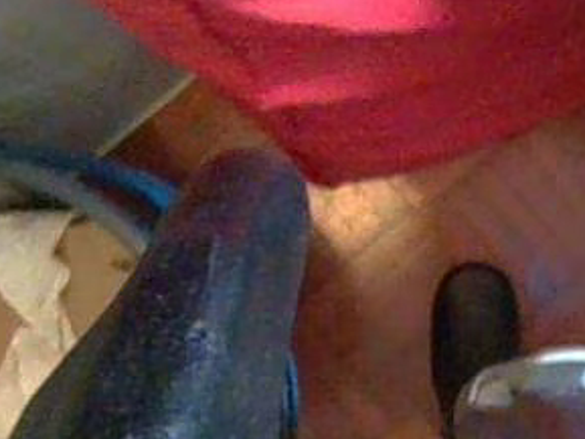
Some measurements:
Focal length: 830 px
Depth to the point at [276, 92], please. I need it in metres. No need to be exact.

approximately 0.37 m

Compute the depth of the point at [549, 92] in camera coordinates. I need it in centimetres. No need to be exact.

approximately 53 cm

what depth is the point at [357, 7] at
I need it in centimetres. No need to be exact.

approximately 31 cm

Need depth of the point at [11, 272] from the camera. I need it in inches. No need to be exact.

approximately 22 in

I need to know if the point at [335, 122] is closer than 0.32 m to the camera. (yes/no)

no

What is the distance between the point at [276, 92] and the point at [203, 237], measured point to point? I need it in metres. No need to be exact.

approximately 0.30 m

